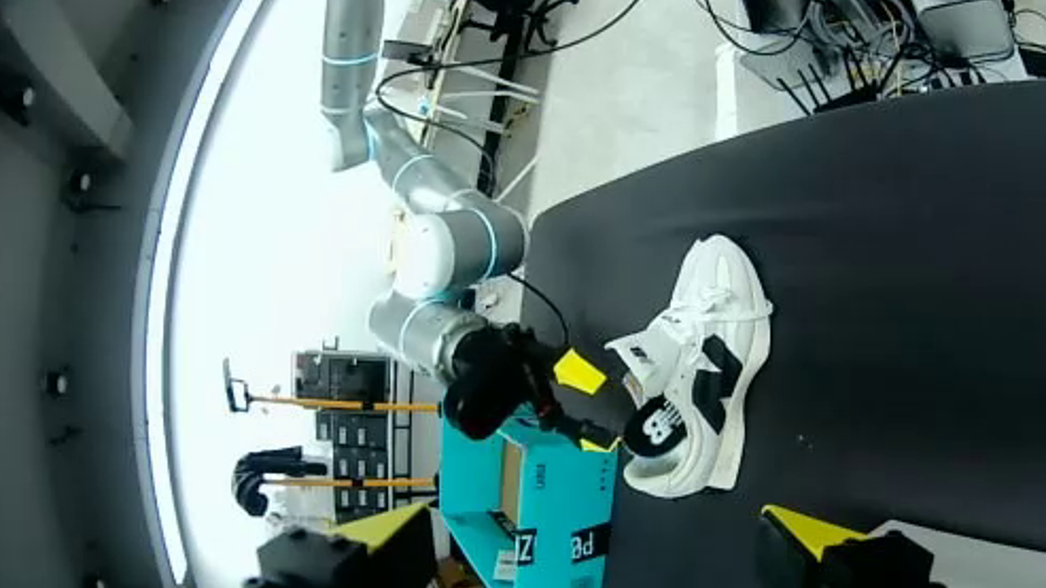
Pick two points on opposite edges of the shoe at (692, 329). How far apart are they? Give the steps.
Real span ~ 27.7 cm
Opposite edges: (651, 492), (716, 237)
Span in pixels = sqrt((716 - 651)**2 + (492 - 237)**2) = 263 px
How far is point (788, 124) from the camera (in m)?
0.425
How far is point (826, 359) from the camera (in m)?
0.392
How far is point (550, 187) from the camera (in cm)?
257.2
